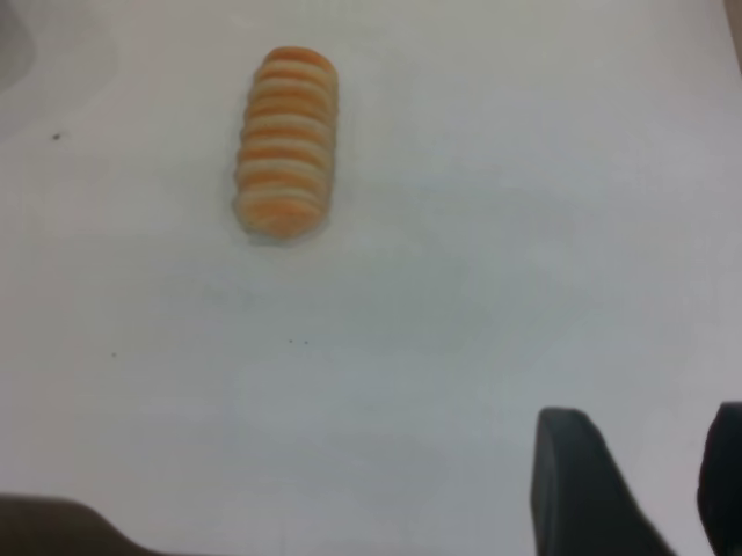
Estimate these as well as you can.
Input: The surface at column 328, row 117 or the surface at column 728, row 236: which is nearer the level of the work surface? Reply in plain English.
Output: Of the surface at column 328, row 117 and the surface at column 728, row 236, the surface at column 728, row 236 is lower.
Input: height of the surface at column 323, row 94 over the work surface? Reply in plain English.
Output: The surface at column 323, row 94 is 4 cm above the work surface.
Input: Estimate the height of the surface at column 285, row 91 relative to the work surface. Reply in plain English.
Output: Relative to the work surface, the height of the surface at column 285, row 91 is 4 cm.
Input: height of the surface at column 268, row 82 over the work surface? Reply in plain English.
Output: Measured up from the work surface, the surface at column 268, row 82 is at 4 cm.
